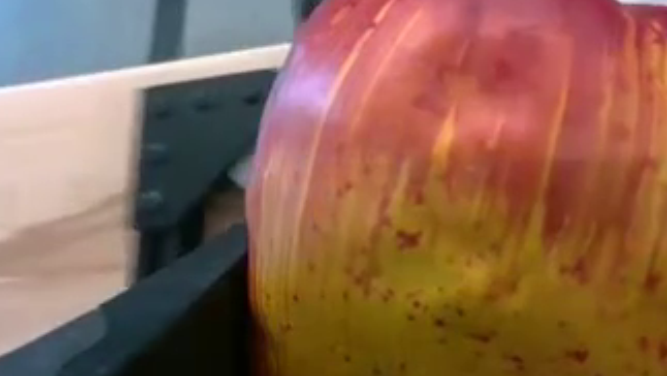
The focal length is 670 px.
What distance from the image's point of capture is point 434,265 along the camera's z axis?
0.067 m

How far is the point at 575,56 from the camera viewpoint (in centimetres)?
6.5

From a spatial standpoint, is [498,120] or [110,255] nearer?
[498,120]

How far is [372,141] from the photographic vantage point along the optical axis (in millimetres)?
69

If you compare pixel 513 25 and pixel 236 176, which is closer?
pixel 513 25

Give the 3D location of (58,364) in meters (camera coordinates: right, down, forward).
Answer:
(-0.025, 0.016, 0.069)

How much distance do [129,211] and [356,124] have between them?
25.4 centimetres

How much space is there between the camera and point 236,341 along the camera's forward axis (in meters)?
0.093

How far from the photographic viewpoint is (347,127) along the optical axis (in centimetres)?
7.2

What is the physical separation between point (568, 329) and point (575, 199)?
14mm

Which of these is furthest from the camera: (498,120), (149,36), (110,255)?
(149,36)

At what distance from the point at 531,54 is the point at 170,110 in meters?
0.239

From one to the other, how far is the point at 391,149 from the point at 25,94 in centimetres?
32.4

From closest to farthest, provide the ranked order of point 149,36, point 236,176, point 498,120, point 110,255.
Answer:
point 498,120
point 236,176
point 110,255
point 149,36

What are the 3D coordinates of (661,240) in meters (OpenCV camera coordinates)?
(0.034, 0.006, 0.065)

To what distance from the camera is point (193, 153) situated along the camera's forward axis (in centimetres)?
27.9

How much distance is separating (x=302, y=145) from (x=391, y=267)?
1.8 cm

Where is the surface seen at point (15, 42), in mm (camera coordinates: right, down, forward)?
(-709, -332, 1600)

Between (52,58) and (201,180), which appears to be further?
(52,58)

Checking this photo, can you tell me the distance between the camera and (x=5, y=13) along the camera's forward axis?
64.42 inches

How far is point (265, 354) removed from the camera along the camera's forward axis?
0.086 metres

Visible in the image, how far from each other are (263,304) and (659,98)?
0.052 metres

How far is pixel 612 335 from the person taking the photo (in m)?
0.068
